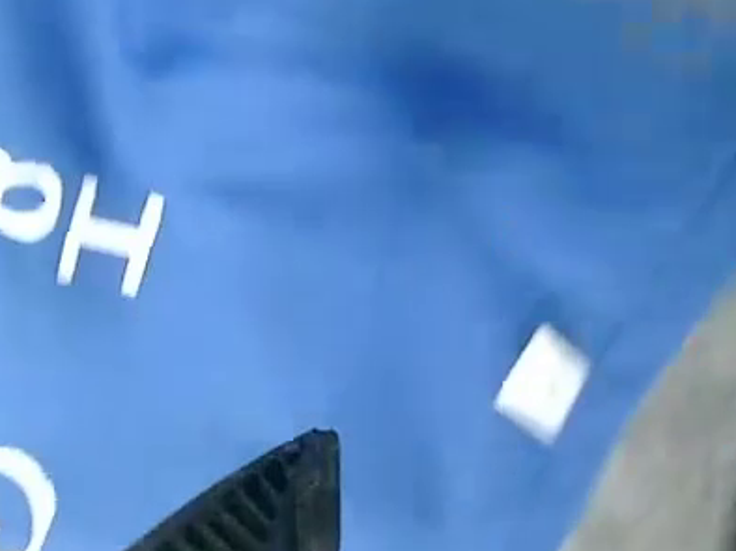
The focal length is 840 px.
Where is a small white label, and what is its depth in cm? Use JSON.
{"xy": [546, 378], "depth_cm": 19.0}
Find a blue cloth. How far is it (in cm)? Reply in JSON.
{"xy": [396, 144], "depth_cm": 17.4}
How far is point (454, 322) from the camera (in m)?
0.19
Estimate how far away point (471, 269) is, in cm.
18.3
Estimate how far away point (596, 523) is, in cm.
20.3
